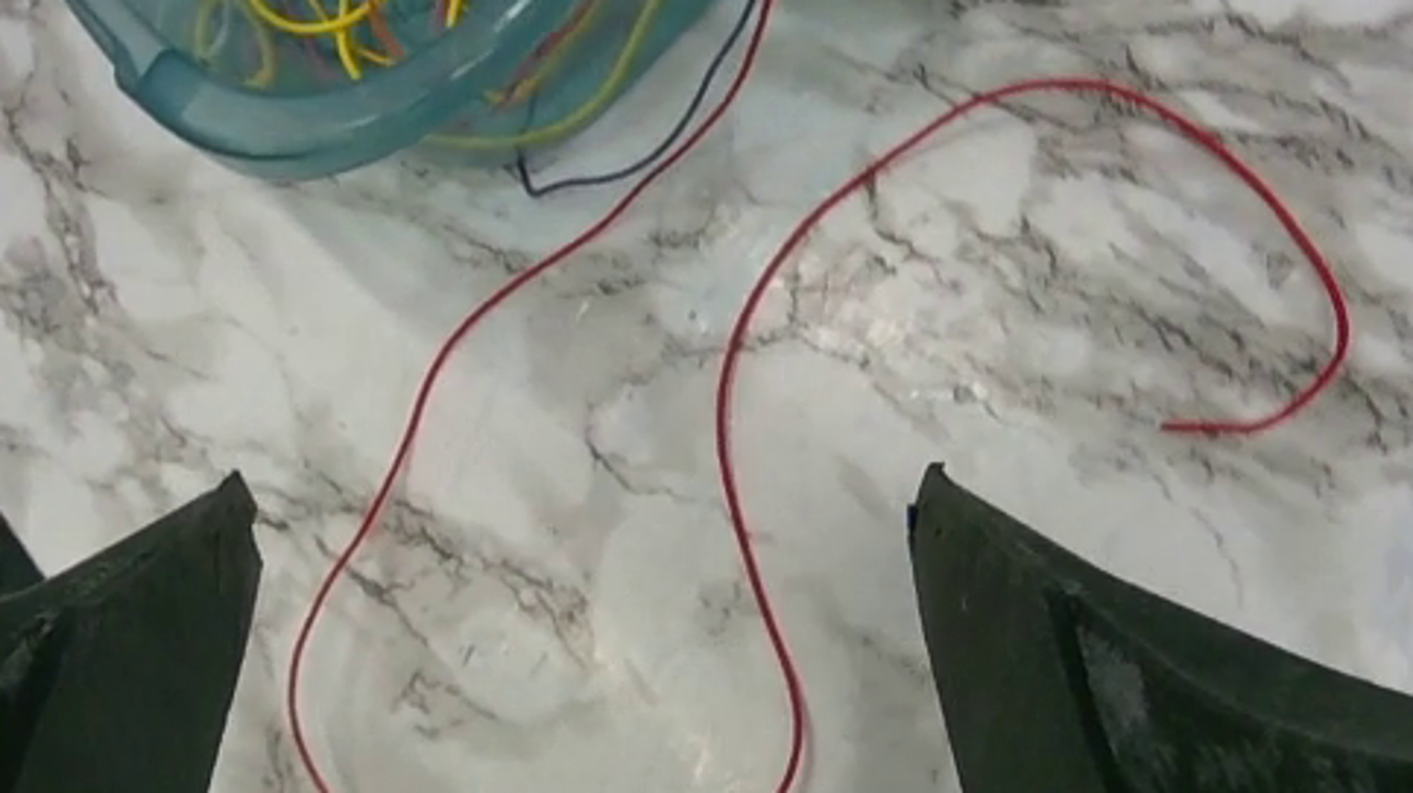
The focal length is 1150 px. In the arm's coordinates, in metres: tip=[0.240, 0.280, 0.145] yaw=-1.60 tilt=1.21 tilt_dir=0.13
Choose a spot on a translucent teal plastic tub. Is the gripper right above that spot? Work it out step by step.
Translucent teal plastic tub: at (507, 59)
Where the gripper would land: (825, 608)
Gap right in the picture ≈ -0.039 m
Gap up in the picture ≈ 0.104 m
Picture right, in the arm's axes = (cos(yaw), sin(yaw)) = (cos(-1.60), sin(-1.60)) = (-0.029, -1.000)
Picture up, in the arm's axes = (-sin(yaw), cos(yaw)) = (1.000, -0.029)
Move = gap right × picture right + gap up × picture up = -0.039 × (-0.029, -1.000) + 0.104 × (1.000, -0.029) = (0.105, 0.036) m
Target = tip + move = (0.240, 0.280) + (0.105, 0.036) = (0.345, 0.316) m
Length of the move = √(0.105² + 0.036²) = 0.111 m
Lined up (within 0.02 m)? 0.111 ≥ 0.02, so no
